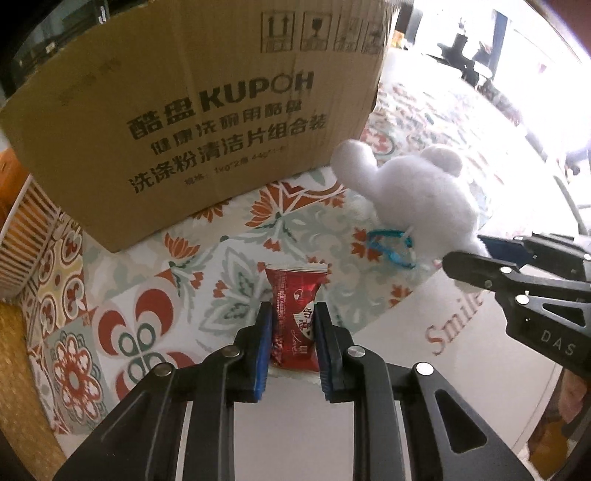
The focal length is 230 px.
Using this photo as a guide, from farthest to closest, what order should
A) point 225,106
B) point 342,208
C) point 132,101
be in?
point 342,208 → point 225,106 → point 132,101

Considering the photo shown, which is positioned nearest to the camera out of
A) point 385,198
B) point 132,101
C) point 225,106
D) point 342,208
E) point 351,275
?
point 132,101

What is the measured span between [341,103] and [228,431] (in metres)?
0.179

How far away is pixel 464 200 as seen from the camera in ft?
0.341

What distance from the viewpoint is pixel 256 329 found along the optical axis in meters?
0.094

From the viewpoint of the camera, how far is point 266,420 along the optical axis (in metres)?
0.113

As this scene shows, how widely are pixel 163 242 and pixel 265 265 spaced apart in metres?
0.083

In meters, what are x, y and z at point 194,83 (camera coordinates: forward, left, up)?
(0.077, 0.046, 0.078)

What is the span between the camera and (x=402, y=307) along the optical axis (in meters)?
0.148

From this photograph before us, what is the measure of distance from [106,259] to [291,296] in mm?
163

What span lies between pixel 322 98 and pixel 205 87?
74 millimetres

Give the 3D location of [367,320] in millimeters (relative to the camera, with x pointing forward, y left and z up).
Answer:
(143, -51, -47)

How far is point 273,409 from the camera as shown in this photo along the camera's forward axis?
0.116 meters

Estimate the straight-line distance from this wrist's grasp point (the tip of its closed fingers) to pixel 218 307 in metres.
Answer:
0.050

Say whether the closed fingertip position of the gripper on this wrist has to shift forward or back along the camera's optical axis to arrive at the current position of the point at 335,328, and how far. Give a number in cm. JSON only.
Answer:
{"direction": "back", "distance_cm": 3.5}

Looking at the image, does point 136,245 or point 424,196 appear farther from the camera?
point 136,245

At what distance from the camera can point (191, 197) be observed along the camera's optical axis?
0.469ft

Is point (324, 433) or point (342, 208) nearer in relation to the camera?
point (324, 433)

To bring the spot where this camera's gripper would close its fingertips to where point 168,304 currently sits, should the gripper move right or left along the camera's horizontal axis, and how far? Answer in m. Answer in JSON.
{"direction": "left", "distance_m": 0.086}

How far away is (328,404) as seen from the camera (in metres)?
0.120

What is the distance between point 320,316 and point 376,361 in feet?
0.128

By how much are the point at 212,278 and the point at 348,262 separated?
97mm

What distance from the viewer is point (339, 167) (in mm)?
152

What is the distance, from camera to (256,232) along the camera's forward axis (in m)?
0.164

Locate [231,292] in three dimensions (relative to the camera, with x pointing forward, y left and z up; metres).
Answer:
(0.145, 0.041, -0.027)

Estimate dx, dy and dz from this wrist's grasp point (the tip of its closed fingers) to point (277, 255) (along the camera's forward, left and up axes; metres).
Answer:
(0.028, 0.010, 0.032)

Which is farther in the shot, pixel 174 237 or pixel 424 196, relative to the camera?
pixel 174 237
